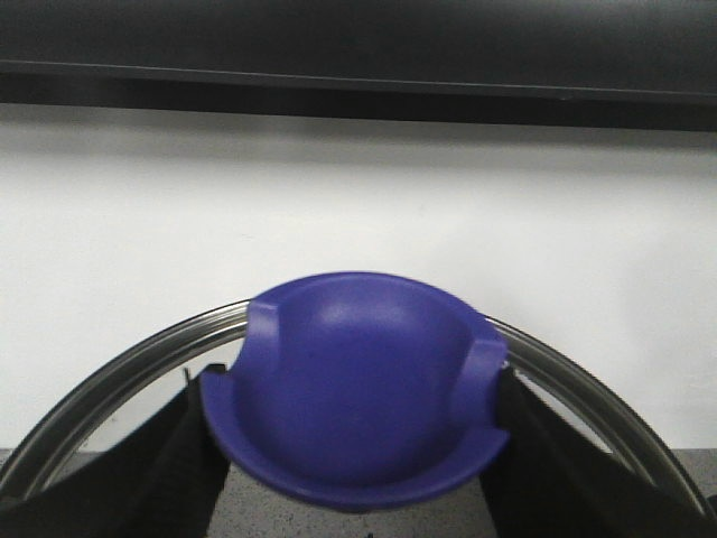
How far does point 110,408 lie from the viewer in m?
0.162

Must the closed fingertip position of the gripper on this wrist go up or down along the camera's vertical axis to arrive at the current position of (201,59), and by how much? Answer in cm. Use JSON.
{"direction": "up", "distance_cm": 13.4}

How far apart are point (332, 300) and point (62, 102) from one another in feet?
0.829

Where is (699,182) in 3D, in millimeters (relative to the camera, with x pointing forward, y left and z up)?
(414, -253, 48)

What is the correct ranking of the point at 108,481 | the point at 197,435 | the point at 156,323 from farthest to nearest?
the point at 156,323
the point at 197,435
the point at 108,481

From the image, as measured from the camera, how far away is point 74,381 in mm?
455

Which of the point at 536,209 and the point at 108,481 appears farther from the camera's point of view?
the point at 536,209

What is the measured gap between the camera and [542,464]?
94 mm

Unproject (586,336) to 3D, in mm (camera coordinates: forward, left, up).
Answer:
(456, -187, -74)

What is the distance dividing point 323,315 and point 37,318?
0.386 meters

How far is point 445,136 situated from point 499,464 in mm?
312

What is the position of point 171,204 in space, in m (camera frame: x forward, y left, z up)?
(0.396, 0.134, 0.030)

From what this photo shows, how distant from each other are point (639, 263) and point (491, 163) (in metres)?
0.147

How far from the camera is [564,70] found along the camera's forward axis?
0.322 metres

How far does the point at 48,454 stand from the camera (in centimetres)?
16.3

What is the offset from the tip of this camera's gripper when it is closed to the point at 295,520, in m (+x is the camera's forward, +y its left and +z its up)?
(0.317, 0.049, -0.180)

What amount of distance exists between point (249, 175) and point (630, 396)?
37.1 cm

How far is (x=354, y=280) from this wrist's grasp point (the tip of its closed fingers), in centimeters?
2.9

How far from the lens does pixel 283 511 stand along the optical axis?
1.446ft

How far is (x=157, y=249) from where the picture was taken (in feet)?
1.339

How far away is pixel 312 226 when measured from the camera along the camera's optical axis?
410mm

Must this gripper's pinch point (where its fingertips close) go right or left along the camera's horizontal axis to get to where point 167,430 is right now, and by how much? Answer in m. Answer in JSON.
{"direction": "left", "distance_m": 0.031}

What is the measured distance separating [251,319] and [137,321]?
35.1 centimetres

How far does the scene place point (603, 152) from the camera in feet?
1.319

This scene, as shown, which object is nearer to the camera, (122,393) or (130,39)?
(122,393)

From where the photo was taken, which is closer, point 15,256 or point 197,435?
point 197,435

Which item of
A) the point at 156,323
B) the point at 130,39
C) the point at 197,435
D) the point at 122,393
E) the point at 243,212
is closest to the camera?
the point at 197,435
